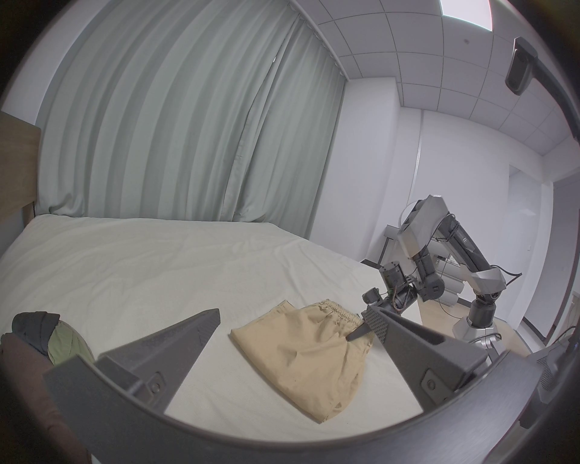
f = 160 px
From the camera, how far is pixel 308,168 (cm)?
Somewhere near 185.8 cm.
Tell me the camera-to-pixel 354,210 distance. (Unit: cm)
The camera is 196.4 cm from pixel 354,210.
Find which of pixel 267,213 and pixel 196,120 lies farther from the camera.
The farther one is pixel 267,213.
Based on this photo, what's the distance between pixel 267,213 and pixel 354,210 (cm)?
Roughly 113.4 cm in a straight line.
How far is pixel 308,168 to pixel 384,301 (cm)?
About 181.1 cm.
